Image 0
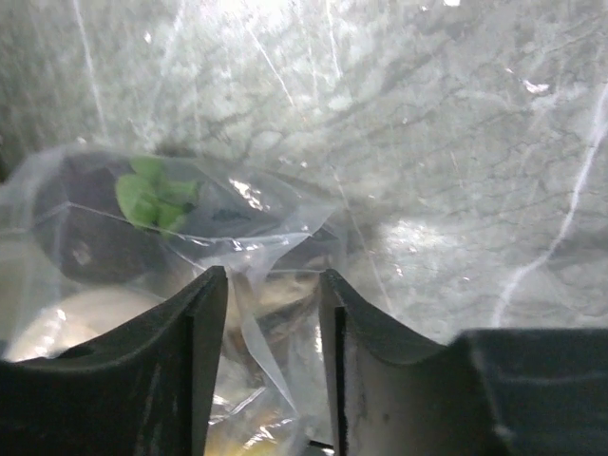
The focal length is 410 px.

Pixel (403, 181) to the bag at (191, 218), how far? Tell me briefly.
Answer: Approximately 4 inches.
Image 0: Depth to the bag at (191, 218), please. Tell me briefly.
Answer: About 7 inches.
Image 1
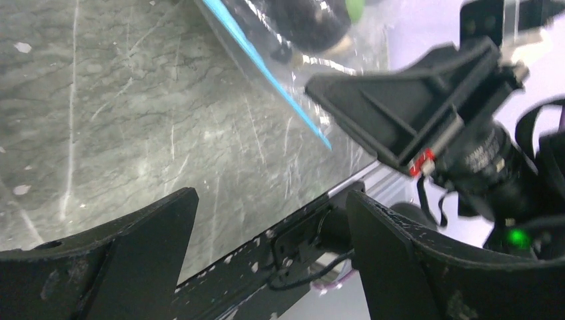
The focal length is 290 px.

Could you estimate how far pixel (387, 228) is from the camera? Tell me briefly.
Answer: Maybe 4 inches.
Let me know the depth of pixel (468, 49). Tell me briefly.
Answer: I'd say 7 inches.
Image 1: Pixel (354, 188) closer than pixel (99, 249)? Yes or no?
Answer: No.
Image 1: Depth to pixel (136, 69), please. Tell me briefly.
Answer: 9 inches.
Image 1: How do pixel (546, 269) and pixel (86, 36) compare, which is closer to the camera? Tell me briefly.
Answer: Pixel (546, 269), it seems.
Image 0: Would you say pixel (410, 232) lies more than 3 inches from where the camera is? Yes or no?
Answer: Yes.
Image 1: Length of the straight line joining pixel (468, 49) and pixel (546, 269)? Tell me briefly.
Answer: My estimate is 8 inches.
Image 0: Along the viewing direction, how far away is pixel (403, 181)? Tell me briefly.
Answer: Approximately 6 inches.
